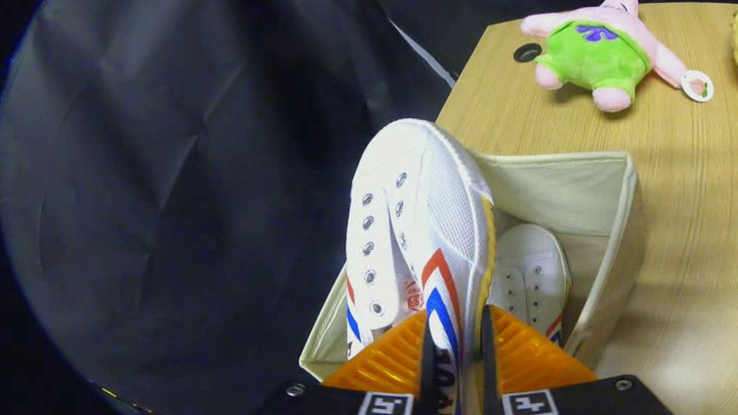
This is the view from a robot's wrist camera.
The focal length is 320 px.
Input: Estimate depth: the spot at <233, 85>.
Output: 28.4 in
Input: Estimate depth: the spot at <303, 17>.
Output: 29.4 in
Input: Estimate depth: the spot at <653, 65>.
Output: 10.0 in
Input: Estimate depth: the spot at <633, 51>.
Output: 9.4 in
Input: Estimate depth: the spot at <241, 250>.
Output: 32.1 in
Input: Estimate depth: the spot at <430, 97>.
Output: 39.7 in
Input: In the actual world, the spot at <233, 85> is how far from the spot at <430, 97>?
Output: 25.2 in
